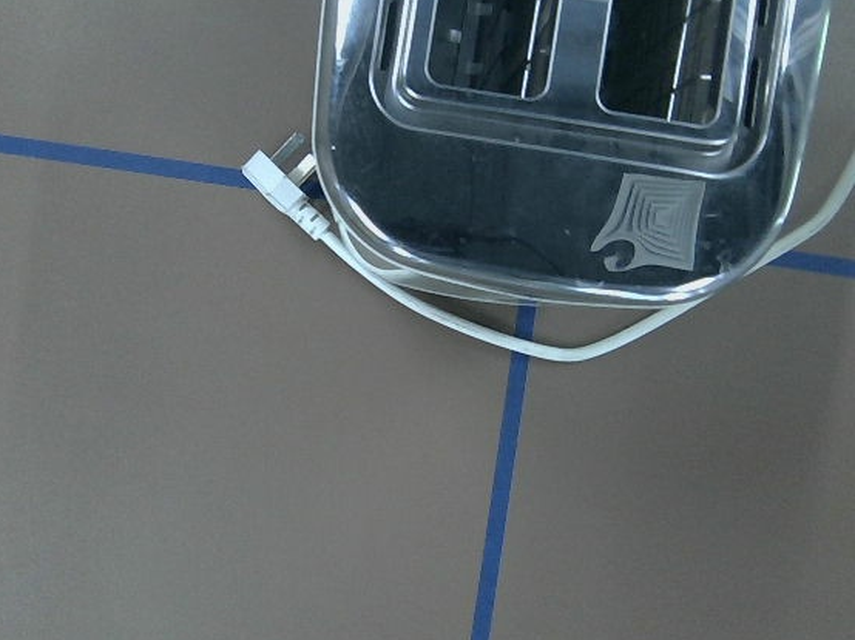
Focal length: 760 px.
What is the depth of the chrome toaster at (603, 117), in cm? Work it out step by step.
True span ~ 14.7 cm
Edges: (315, 117), (809, 117)
Apparent span = 809 - 315 = 494 px
Distance = focal length * true span / apparent span = 760 * 14.7 / 494 = 22.6 cm
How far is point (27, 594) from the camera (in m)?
0.39
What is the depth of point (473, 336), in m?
0.40
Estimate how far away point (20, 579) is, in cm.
39.4
